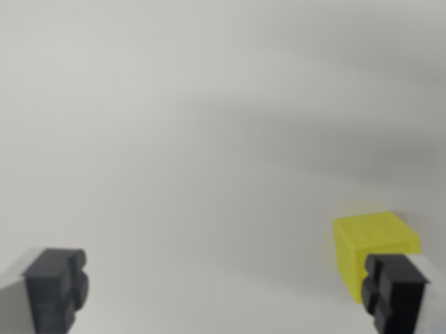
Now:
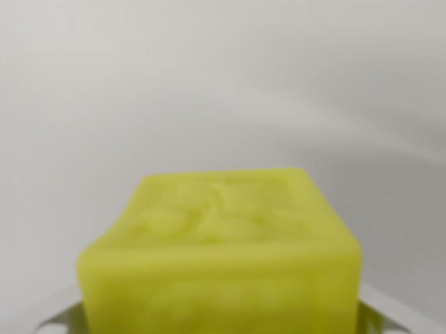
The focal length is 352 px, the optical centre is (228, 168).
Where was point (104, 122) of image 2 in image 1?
[280, 224]
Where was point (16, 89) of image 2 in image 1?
[222, 211]
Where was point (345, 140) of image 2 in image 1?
out of view
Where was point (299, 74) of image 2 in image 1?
[413, 177]
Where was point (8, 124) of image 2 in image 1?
[216, 234]
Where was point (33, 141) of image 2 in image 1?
[233, 242]
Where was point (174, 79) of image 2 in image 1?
[327, 191]
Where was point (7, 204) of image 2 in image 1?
[213, 285]
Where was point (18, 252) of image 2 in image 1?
[220, 316]
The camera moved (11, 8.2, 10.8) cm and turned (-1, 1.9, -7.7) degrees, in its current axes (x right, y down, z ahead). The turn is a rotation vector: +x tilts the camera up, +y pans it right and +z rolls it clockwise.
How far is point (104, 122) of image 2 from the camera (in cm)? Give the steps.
Same point in image 1: (280, 224)
Lens distortion: small
Without the rotation = (280, 224) rotated by (1, -1.9, 7.7) degrees = (261, 223)
Shift in x = 261 - 104 = 157 px
Pixels from centre = 261 - 228 = 33 px
Depth = (focal length * move right - pixels from centre * move ahead) / shift = (352 * 11 - 33 * 10.8) / 157 = (3872 - 356.4) / 157 = 3515.6 / 157 = 22.4 cm
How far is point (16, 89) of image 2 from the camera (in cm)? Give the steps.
Same point in image 1: (222, 211)
Lens distortion: small
Without the rotation = (222, 211) rotated by (1, -1.9, 7.7) degrees = (205, 203)
Shift in x = 205 - 16 = 189 px
Pixels from centre = 205 - 228 = -23 px
Depth = (focal length * move right - pixels from centre * move ahead) / shift = (352 * 11 - (-23) * 10.8) / 189 = (3872 - (-248.4)) / 189 = 4120.4 / 189 = 21.8 cm
